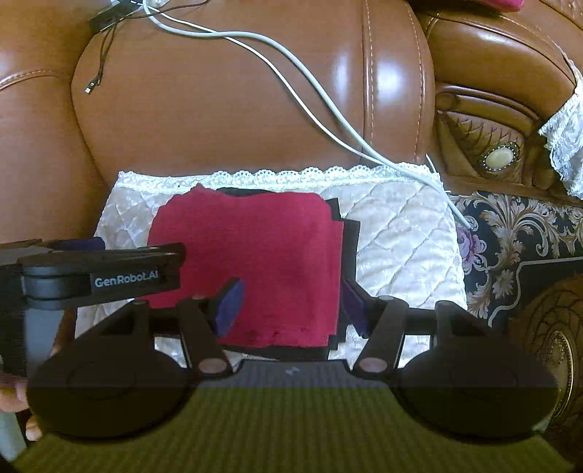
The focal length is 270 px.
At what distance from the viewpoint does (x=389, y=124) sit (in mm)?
304

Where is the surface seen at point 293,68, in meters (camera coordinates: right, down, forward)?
(0.002, -0.188, 0.274)

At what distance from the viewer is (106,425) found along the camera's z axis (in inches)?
1.36

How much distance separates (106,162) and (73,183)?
0.214 feet

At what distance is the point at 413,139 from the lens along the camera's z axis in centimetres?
31.6

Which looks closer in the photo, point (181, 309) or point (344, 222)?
point (181, 309)

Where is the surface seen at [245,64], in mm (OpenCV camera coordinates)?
(-56, -202, 280)

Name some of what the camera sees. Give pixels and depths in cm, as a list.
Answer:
- carved armrest (499, 156): 51.8 cm
- folded red cloth (251, 269): 23.0 cm
- patterned dark rug (517, 236): 65.6 cm
- black folded cloth (349, 251): 26.5 cm

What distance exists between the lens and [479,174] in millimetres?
621

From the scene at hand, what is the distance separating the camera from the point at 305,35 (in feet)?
0.883

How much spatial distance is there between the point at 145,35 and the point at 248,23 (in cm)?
16.6

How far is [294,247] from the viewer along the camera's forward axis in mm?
229

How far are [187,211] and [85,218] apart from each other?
22.4cm

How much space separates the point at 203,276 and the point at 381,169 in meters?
0.234

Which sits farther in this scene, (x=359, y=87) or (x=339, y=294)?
(x=359, y=87)

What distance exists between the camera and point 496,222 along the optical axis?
68.1 cm

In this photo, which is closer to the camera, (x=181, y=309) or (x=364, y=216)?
(x=181, y=309)

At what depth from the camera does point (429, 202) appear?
291mm
